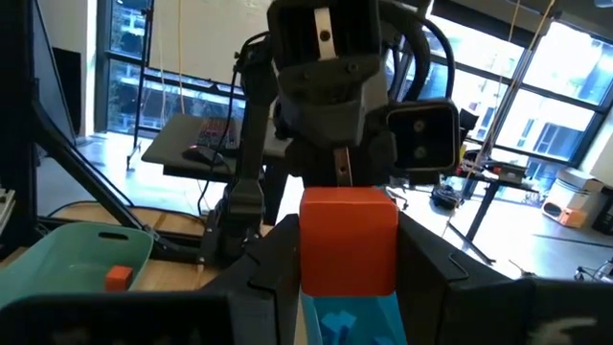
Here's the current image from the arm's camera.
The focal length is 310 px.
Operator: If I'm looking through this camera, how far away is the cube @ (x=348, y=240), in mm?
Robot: 93
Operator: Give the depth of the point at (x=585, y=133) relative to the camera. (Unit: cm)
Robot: 457.4
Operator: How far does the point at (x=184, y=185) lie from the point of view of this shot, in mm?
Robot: 2834
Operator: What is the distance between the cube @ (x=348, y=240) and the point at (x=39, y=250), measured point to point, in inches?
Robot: 21.8
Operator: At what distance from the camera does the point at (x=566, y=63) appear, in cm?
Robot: 409.8
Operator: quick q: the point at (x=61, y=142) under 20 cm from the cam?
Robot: Nope
